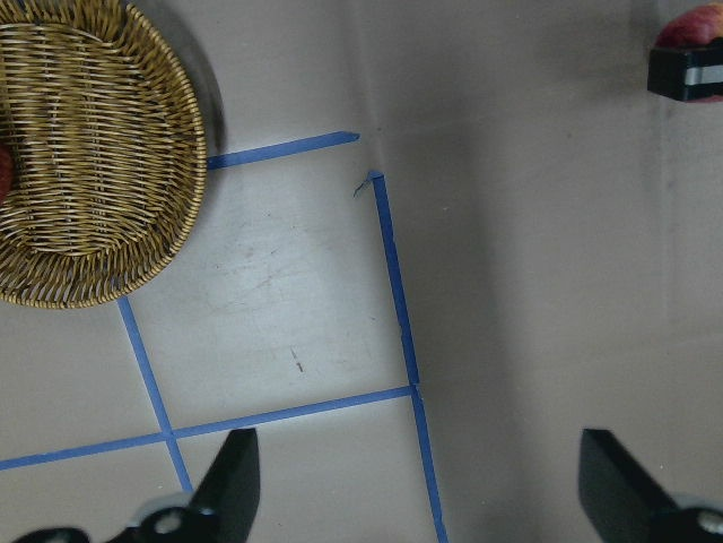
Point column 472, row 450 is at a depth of 0.504 meters.
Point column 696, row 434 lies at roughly 0.510 meters from the camera.
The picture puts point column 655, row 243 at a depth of 0.454 meters.
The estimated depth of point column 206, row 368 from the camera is 0.468 meters.
